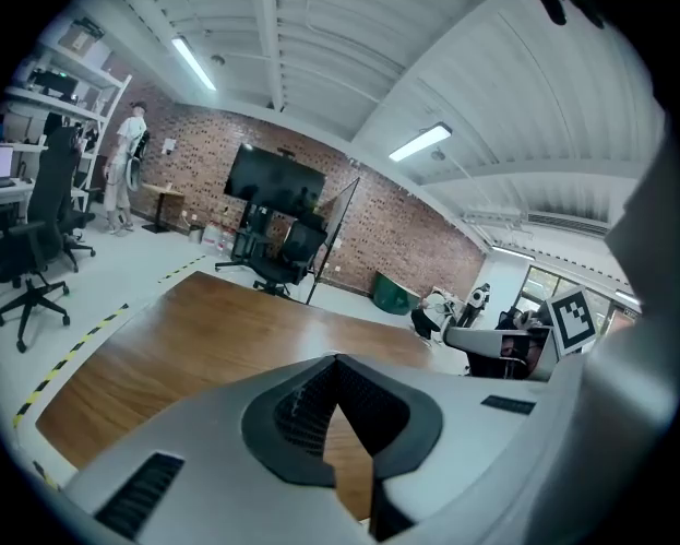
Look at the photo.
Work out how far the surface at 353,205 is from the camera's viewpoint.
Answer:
approx. 9.8 ft
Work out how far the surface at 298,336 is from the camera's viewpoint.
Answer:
approx. 1.4 ft
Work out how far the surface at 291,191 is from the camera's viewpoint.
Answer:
approx. 6.5 ft
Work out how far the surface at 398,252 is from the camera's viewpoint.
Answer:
approx. 11.5 ft
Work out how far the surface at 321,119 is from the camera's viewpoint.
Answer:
approx. 7.5 ft
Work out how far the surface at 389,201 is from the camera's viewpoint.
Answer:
approx. 10.2 ft
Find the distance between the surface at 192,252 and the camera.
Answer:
approx. 6.4 ft
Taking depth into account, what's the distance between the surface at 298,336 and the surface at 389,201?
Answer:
approx. 10.9 ft
